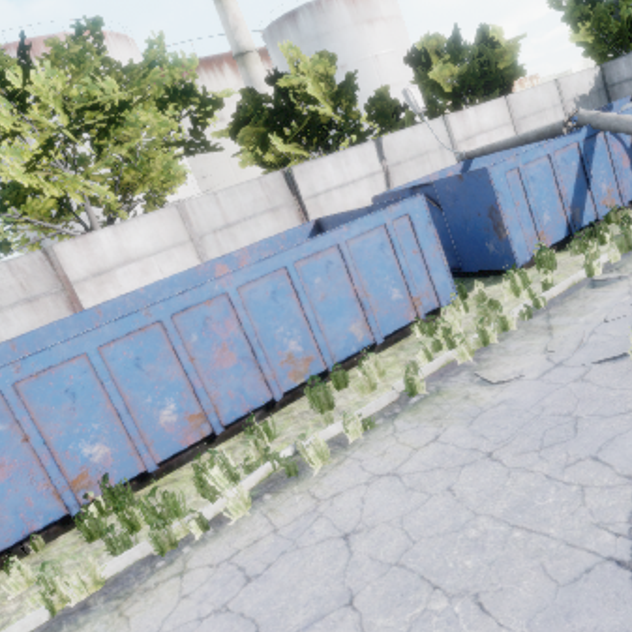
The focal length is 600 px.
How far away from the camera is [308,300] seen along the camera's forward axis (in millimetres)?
9751

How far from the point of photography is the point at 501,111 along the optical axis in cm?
2044

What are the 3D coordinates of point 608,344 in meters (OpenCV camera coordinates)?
(3.71, 0.35, 7.05)

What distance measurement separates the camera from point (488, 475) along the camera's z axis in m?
5.59

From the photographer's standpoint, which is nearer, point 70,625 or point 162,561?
point 70,625

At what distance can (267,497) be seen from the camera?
713 cm

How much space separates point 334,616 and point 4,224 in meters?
18.8

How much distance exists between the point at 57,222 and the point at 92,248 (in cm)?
858

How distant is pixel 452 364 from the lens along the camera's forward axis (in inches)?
340

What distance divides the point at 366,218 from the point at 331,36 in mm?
47199

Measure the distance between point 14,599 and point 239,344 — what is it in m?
3.94

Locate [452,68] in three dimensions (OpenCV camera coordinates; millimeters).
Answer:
(5447, -9750, 22701)

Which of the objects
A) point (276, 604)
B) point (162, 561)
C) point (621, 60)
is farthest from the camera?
point (621, 60)

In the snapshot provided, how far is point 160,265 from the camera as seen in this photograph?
51.9 ft

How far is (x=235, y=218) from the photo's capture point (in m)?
16.6

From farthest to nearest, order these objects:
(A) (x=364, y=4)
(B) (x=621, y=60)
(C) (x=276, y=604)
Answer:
(A) (x=364, y=4)
(B) (x=621, y=60)
(C) (x=276, y=604)

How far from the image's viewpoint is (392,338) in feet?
35.0

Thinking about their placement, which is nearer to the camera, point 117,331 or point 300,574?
point 300,574

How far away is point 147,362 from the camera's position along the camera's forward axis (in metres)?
8.83

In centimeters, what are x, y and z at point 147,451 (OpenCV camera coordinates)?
(-218, 182, 882)

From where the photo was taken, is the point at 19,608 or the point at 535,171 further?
the point at 535,171

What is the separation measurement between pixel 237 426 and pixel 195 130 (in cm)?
1268

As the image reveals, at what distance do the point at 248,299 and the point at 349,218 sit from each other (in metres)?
4.56
